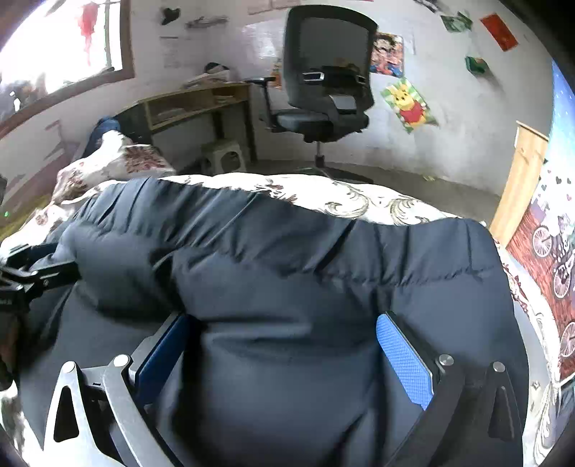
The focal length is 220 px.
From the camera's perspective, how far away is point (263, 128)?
1603mm

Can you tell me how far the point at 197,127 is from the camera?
144.1 centimetres

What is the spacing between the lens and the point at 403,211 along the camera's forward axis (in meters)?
0.259

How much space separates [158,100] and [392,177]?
1540 millimetres

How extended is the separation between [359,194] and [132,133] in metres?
0.875

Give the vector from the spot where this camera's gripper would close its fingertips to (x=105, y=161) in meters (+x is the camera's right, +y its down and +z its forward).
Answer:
(-0.532, -0.297, 0.327)

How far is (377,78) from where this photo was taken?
110.3cm

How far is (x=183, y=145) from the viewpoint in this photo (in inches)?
53.57

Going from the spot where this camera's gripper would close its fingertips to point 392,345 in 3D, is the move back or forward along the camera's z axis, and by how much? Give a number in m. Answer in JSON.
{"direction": "back", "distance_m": 0.045}

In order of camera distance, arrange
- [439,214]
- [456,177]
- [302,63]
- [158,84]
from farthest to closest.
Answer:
[456,177]
[158,84]
[302,63]
[439,214]

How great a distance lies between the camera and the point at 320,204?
0.288m

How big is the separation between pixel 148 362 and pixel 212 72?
1.821 metres

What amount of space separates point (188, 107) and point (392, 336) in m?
1.229

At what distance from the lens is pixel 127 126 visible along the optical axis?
23.93 inches

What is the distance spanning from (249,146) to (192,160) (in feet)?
1.671

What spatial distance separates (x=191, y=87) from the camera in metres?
1.119

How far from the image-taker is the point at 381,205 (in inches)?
10.68

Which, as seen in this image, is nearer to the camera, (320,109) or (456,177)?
(320,109)

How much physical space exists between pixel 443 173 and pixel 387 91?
2.601ft

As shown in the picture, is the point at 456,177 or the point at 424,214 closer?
the point at 424,214

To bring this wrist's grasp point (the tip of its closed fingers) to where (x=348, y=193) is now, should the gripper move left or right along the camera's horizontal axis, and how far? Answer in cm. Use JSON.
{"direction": "right", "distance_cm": 9.4}

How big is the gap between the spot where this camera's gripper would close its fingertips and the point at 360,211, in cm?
18.9

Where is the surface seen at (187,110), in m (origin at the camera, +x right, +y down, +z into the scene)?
(-0.491, -0.703, 0.879)

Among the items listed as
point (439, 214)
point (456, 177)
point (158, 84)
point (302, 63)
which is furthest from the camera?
point (456, 177)

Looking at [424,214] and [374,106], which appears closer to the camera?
[424,214]

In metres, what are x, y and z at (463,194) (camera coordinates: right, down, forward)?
(1.372, -0.417, 1.229)

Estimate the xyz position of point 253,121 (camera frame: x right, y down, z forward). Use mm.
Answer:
(-249, -1048, 1576)
